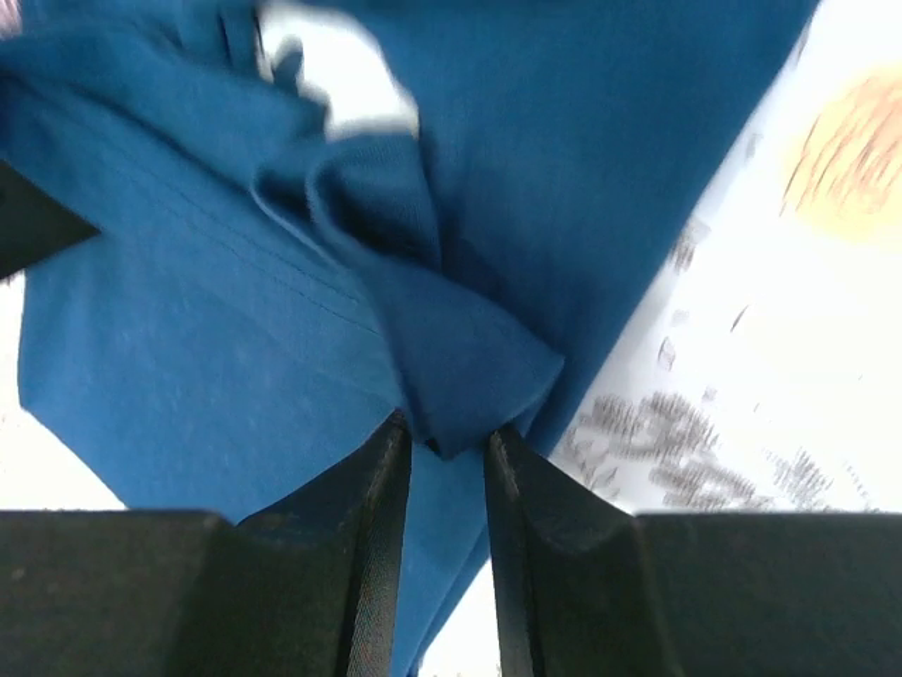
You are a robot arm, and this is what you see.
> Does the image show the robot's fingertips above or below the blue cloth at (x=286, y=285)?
below
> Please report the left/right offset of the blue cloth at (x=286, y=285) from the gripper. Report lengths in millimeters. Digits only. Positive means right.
-48
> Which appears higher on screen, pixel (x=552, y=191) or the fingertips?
pixel (x=552, y=191)
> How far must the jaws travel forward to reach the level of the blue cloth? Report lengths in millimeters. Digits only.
38
